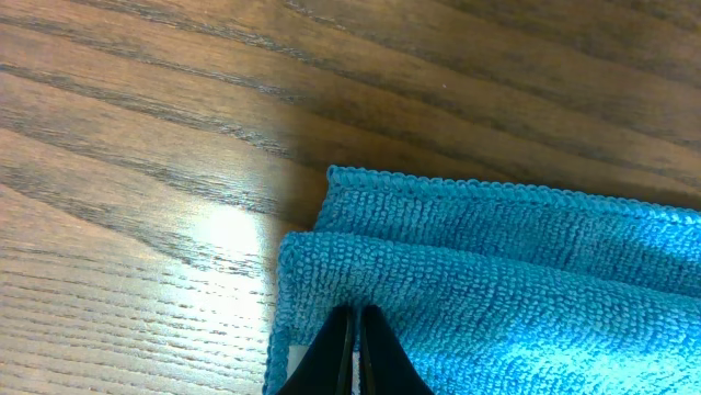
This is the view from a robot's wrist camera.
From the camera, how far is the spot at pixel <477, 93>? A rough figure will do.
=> 3 inches.
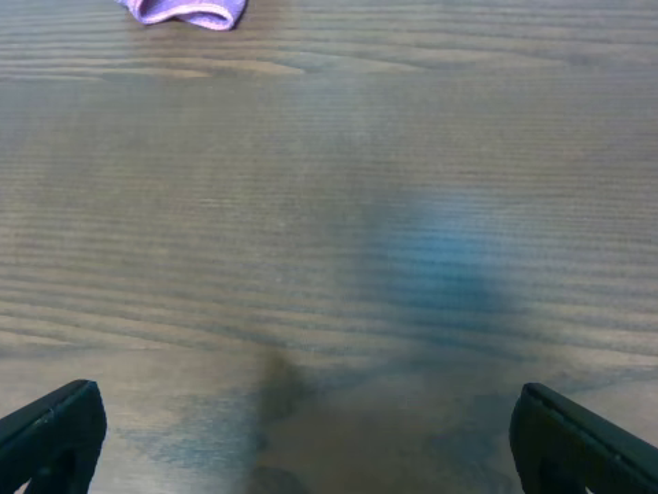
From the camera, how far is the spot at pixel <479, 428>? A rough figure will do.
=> 7 inches.
